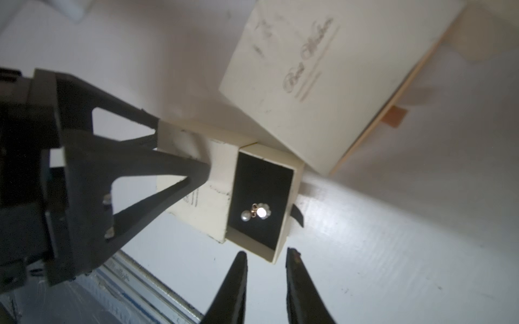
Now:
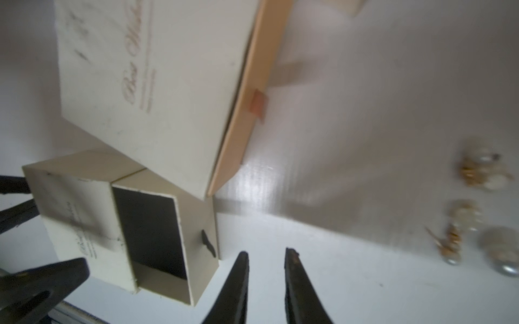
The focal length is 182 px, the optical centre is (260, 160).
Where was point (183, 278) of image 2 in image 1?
[257, 244]
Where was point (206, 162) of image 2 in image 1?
[338, 148]
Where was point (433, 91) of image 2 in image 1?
out of view
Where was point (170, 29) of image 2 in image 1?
[345, 47]
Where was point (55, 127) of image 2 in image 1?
[175, 96]
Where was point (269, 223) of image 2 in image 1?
[347, 214]
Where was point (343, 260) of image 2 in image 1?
[409, 260]
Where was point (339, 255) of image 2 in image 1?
[405, 255]
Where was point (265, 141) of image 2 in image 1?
[366, 144]
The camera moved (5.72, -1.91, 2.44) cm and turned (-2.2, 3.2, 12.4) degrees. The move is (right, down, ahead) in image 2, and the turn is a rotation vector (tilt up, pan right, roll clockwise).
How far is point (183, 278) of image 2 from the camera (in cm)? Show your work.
Same point in image 1: (257, 244)
Lens distortion: small, but non-square pixels can throw off triangulation
Depth by eye ≈ 12.9 cm
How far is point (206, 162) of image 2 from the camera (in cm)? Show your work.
Same point in image 1: (338, 148)
Lens distortion: small
Without the rotation = (338, 148) rotated by (2.2, -3.2, -12.4) degrees = (322, 126)
Disparity in x = 322 − 206 = 116 px
Pixels from centre = 322 − 260 = 62 px
Depth = (focal length × move right − pixels from centre × move ahead) / disparity = (182 × 5.72 − 62 × 2.44) / 116 = (1041.04 − 151.28) / 116 = 889.76 / 116 = 7.7 cm
